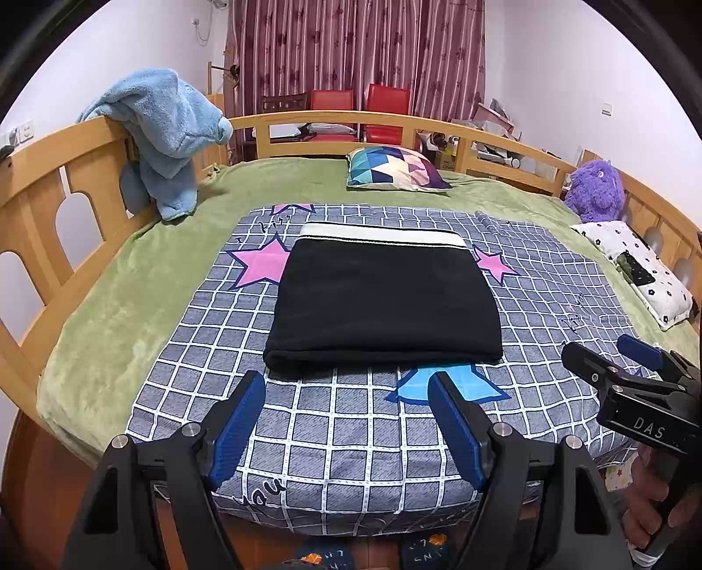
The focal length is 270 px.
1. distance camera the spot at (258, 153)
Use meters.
1.059
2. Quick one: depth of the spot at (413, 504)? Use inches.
8.7
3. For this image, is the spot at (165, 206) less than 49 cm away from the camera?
no
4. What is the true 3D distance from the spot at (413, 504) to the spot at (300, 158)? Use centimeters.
121.7
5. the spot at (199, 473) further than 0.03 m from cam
yes
